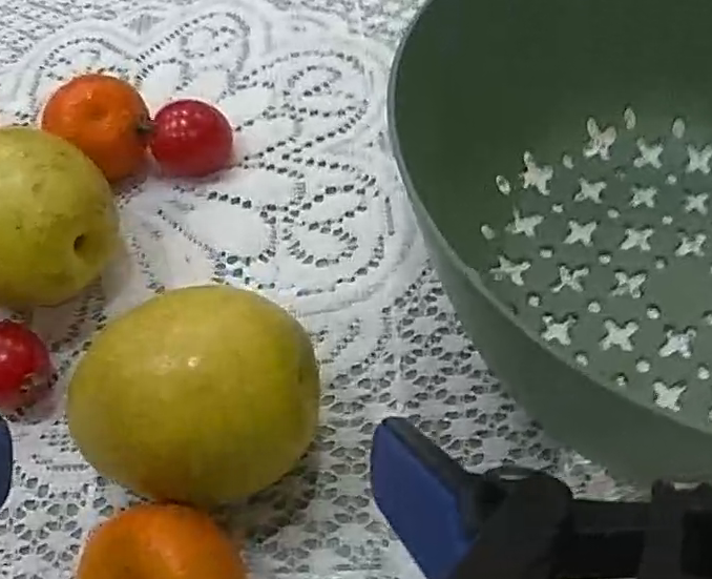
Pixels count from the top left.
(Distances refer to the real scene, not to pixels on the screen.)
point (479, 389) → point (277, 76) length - 17.2 cm
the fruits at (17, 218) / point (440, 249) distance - 13.7 cm
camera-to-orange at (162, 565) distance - 17.4 cm
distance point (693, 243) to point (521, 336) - 14.1 cm
